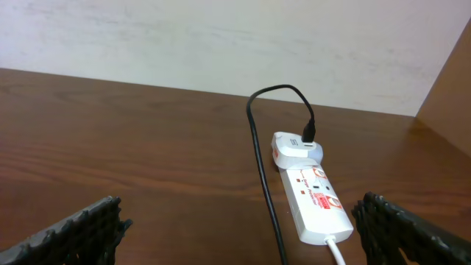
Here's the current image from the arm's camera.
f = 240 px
I need the distance between the fingertips and the white adapter at (x=296, y=149). (in centimetres)
26.6 centimetres

